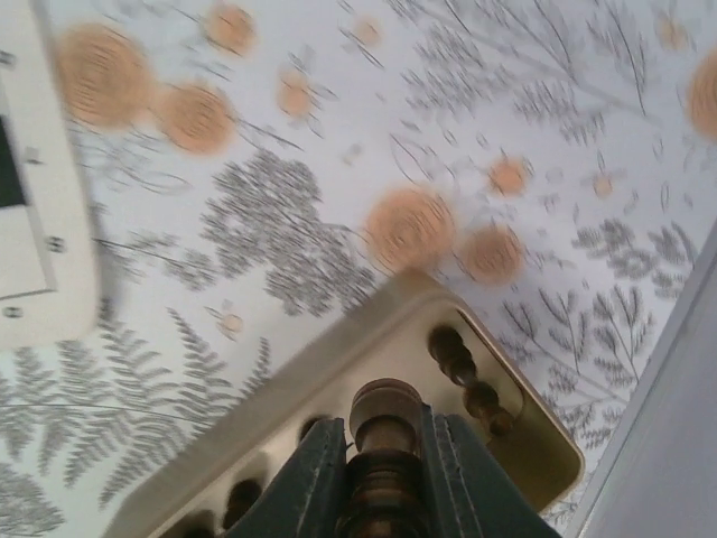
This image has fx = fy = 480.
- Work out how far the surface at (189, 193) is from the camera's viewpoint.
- Somewhere near 21.2 centimetres.
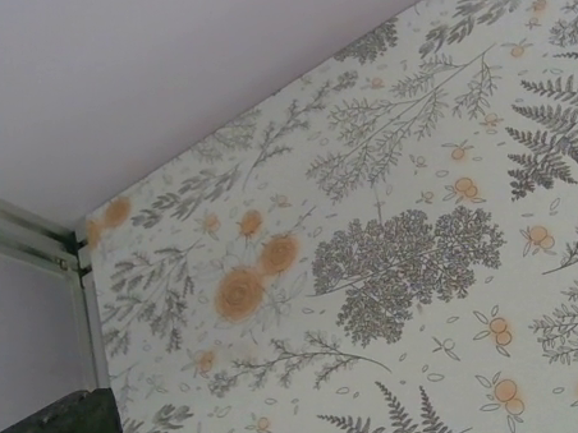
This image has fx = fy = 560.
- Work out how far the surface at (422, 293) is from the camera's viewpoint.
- Somewhere near 34.1 centimetres.
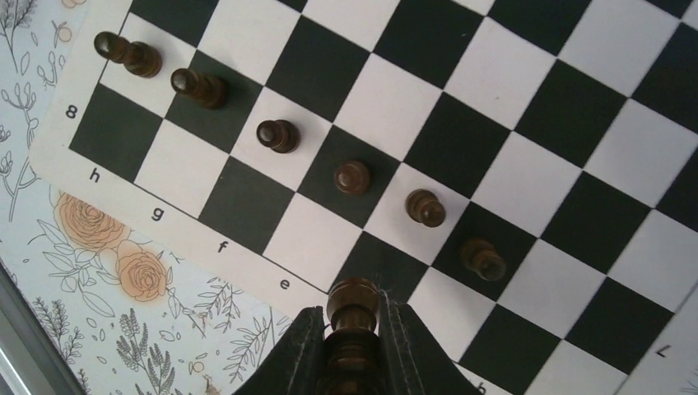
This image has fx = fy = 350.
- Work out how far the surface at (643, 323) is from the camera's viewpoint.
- Somewhere near 16.8 centimetres.
